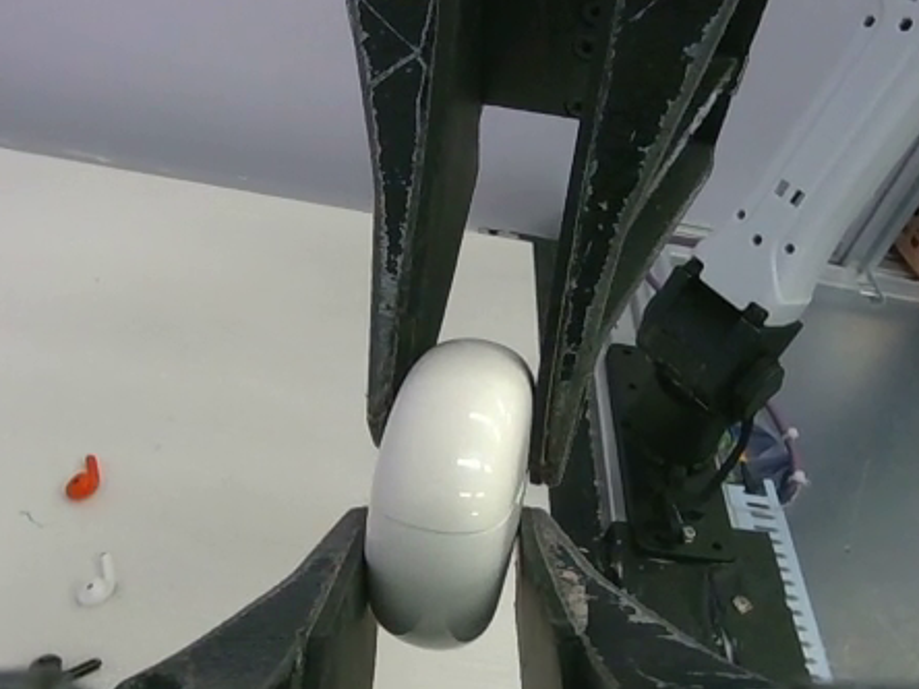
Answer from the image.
Operator: In a selfie-style mirrored version of this photo, is the red earbud seen at (83, 474) on the left side?
Robot: no
Operator: Moving sideways at a steady speed, the white earbud seen at (96, 580) would exit the picture slowest by heading which way, right or left?
Robot: right
Operator: After turning the picture upside down, would the red earbud seen at (83, 474) end up nearer the bottom edge than the white earbud seen at (96, 580)?
Robot: yes
